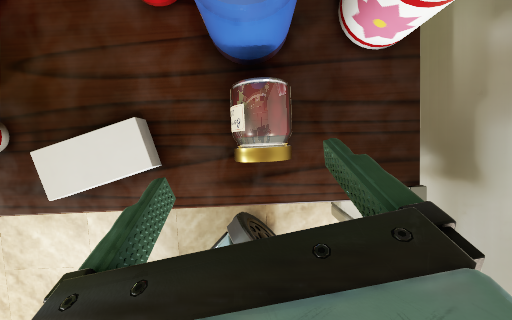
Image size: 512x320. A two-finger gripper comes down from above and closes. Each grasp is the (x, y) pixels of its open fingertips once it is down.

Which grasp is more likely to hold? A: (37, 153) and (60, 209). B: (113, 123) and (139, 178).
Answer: B

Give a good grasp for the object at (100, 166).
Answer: [[91, 128], [113, 188]]

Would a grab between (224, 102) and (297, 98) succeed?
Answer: Yes

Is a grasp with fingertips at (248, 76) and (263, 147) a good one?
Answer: No

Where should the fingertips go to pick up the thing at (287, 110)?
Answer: [[224, 112], [297, 108]]

